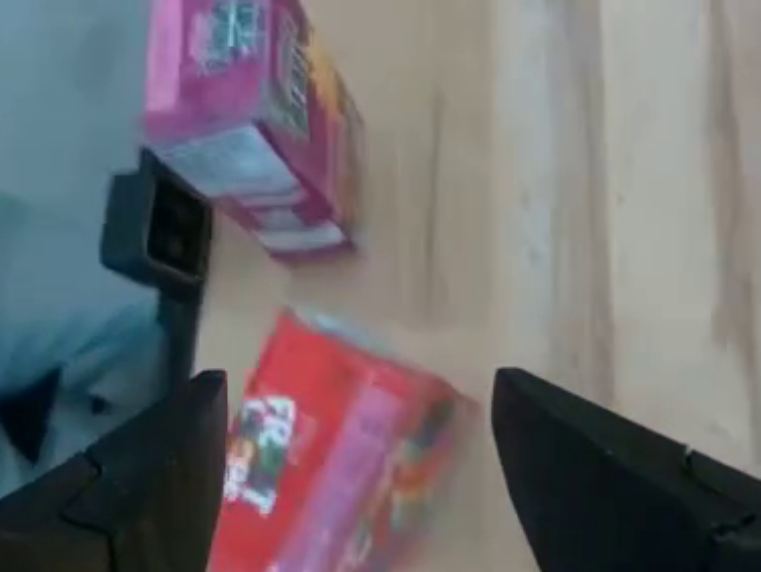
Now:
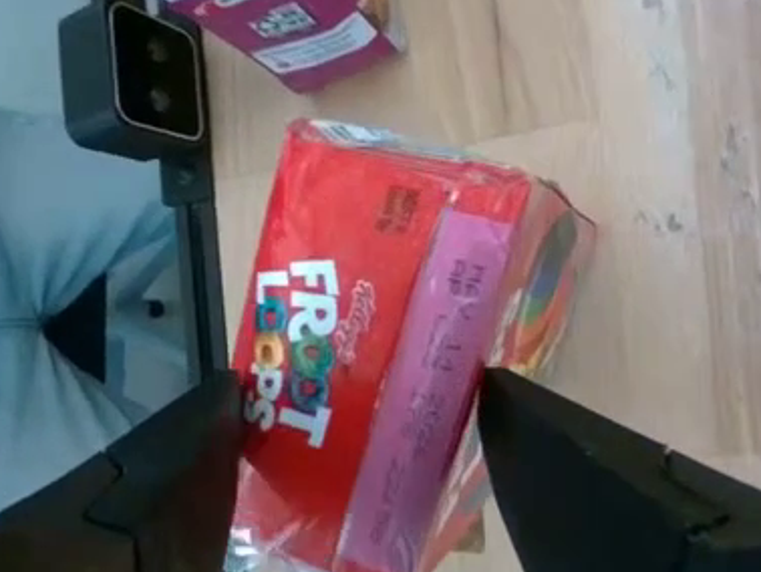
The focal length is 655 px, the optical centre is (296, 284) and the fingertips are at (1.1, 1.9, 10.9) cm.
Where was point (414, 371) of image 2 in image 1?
[334, 479]
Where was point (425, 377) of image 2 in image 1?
[340, 484]
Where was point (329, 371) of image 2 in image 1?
[280, 469]
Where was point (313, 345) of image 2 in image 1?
[273, 451]
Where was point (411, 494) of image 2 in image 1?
[320, 558]
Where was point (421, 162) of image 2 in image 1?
[356, 352]
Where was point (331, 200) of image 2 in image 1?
[298, 362]
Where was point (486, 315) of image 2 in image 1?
[382, 452]
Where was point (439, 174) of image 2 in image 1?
[366, 361]
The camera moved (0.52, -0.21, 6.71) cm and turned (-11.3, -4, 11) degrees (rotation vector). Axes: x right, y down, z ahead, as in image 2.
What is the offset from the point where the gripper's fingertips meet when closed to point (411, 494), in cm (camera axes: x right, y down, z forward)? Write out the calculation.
Same point in image 1: (320, 558)
Lens distortion: small
Without the rotation = (320, 558) rotated by (11.3, 4, -11) degrees = (400, 405)
Disparity in y = 405 - 494 = -89 px
Pixels from centre = 405 - 284 = 121 px
Depth = (focal length * move down - pixels from centre * move ahead) / disparity = (655 * (-0.21) - 121 * 6.71) / (-89) = (-137.55 - 811.91) / (-89) = -949.46 / (-89) = 10.7 cm
Right of the camera = (x - centre x) * depth / focal length = (411 - 296) * 10.7 / 655 = 1.9 cm
Down from the camera = (y - centre y) * depth / focal length = (494 - 284) * 10.7 / 655 = 3.4 cm
Offset = (right, down, depth) - fingertips = (1.9, 3.4, 10.7) - (1.1, 1.9, 10.9) = (0.8, 1.5, -0.2) cm
Would the fingertips close on that exact spot? maybe
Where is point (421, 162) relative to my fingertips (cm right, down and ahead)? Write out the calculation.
Same point in image 1: (356, 352)
Lens distortion: small
Without the rotation = (356, 352) rotated by (11.3, 4, -11) degrees = (402, 206)
Disparity in y = 206 - 162 = 44 px
Pixels from centre = 206 - 284 = -78 px
Depth = (focal length * move down - pixels from centre * move ahead) / disparity = (655 * (-0.21) - (-78) * 6.71) / 44 = (-137.55 - (-523.38)) / 44 = 385.83 / 44 = 8.8 cm
Right of the camera = (x - centre x) * depth / focal length = (421 - 296) * 8.8 / 655 = 1.7 cm
Down from the camera = (y - centre y) * depth / focal length = (162 - 284) * 8.8 / 655 = -1.6 cm
Offset = (right, down, depth) - fingertips = (1.7, -1.6, 8.8) - (1.1, 1.9, 10.9) = (0.6, -3.5, -2.1) cm
Would the fingertips close on that exact spot? no
